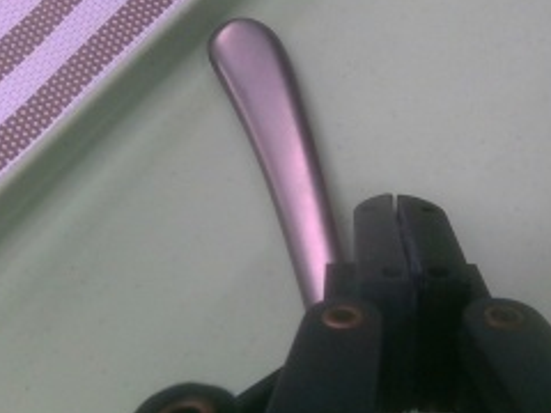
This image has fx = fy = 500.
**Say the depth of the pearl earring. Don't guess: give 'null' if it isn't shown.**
null

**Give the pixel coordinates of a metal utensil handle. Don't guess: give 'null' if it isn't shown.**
(267, 104)

